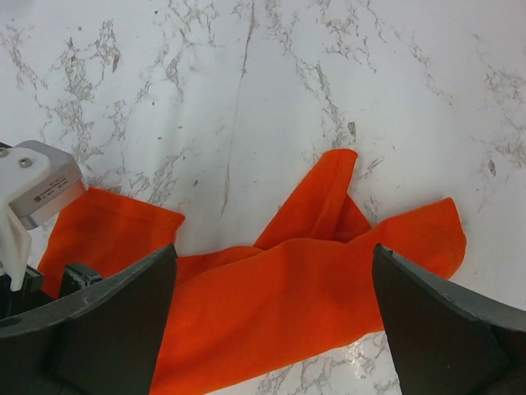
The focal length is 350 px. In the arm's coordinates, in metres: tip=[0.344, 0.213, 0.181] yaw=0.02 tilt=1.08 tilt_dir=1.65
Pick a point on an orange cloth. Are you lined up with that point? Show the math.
Orange cloth: at (258, 308)
Going straight down, the gripper lands at: (291, 267)
Error right in the image ~ -0.026 m
Error up in the image ~ -0.031 m
Image right, in the arm's axes = (cos(yaw), sin(yaw)) = (cos(0.02), sin(0.02)) = (1.000, 0.020)
Image up, in the arm's axes = (-sin(yaw), cos(yaw)) = (-0.020, 1.000)
Move = error right * image right + error up * image up = -0.026 * (1.000, 0.020) + (-0.031) * (-0.020, 1.000) = (-0.025, -0.032) m
Goal = tip + move = (0.344, 0.213) + (-0.025, -0.032) = (0.319, 0.181) m
Length of the move = sqrt((-0.025)**2 + (-0.032)**2) = 0.041 m
Lined up (within 0.02 m)? 0.041 >= 0.02, so no
